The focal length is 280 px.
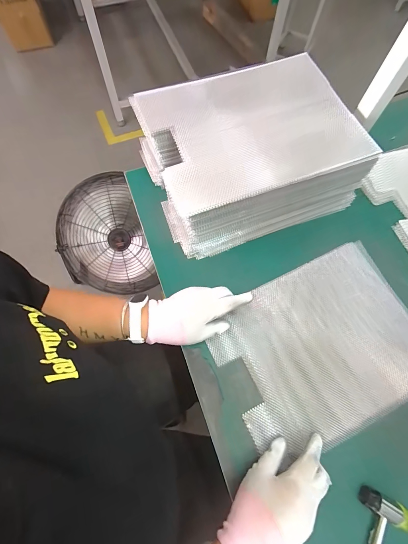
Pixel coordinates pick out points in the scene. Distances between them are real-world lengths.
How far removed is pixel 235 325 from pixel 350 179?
1.039 ft

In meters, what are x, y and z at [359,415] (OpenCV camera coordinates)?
(0.228, 0.211, 0.414)

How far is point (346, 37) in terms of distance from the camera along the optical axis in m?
1.877

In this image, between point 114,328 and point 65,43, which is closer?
point 114,328

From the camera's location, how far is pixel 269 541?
32.7 centimetres

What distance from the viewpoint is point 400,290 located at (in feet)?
1.642

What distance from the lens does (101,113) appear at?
165.3 centimetres

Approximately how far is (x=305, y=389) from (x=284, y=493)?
0.143 metres

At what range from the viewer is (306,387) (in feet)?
1.428

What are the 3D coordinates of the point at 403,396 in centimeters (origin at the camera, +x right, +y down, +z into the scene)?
(29.7, 18.5, 41.9)

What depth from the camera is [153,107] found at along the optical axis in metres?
0.470

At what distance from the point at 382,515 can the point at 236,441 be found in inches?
7.99

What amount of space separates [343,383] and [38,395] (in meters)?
0.410

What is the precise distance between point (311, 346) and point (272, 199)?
0.245 meters

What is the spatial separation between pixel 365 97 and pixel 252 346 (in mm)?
455

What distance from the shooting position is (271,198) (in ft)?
1.446

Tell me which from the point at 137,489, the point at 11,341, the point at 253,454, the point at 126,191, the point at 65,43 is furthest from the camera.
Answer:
the point at 65,43

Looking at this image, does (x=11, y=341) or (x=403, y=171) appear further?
(x=403, y=171)

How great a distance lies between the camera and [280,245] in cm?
101.3

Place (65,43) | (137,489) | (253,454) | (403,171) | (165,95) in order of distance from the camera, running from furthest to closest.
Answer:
(65,43) > (403,171) > (165,95) > (253,454) > (137,489)

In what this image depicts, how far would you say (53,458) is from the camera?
0.704 ft

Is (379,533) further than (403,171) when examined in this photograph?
No

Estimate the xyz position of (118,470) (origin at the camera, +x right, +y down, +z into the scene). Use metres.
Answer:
(-0.078, 0.182, 0.257)
